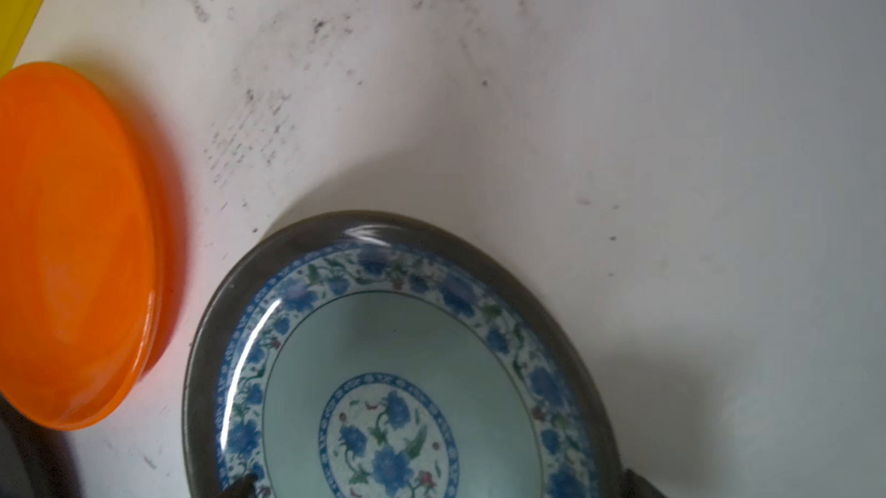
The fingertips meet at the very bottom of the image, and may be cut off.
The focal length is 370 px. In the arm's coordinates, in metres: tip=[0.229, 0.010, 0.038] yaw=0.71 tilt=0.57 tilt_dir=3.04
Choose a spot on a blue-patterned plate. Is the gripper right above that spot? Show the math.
Blue-patterned plate: at (389, 382)
Going straight down, the gripper lands at: (465, 454)
Error right in the picture ≈ -0.026 m
Error up in the picture ≈ 0.019 m
Picture right, in the arm's axes = (cos(yaw), sin(yaw)) = (cos(0.71), sin(0.71)) = (0.758, 0.652)
Picture up, in the arm's axes = (-sin(yaw), cos(yaw)) = (-0.652, 0.758)
Move = error right × picture right + error up × picture up = -0.026 × (0.758, 0.652) + 0.019 × (-0.652, 0.758) = (-0.032, -0.003) m
New position = tip + move = (0.229, 0.010) + (-0.032, -0.003) = (0.197, 0.007) m
Distance to move = √((-0.032)² + (-0.003)²) = 0.032 m
Lined up (within 0.02 m)? 0.032 ≥ 0.02, so no
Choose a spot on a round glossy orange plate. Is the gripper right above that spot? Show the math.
Round glossy orange plate: at (58, 257)
Going straight down, the gripper lands at: (465, 454)
Error right in the picture ≈ -0.215 m
Error up in the picture ≈ 0.058 m
Picture right, in the arm's axes = (cos(yaw), sin(yaw)) = (cos(0.71), sin(0.71)) = (0.758, 0.652)
Picture up, in the arm's axes = (-sin(yaw), cos(yaw)) = (-0.652, 0.758)
Move = error right × picture right + error up × picture up = -0.215 × (0.758, 0.652) + 0.058 × (-0.652, 0.758) = (-0.201, -0.096) m
New position = tip + move = (0.229, 0.010) + (-0.201, -0.096) = (0.028, -0.086) m
Distance to move = √((-0.201)² + (-0.096)²) = 0.223 m
Lined up (within 0.02 m)? 0.223 ≥ 0.02, so no
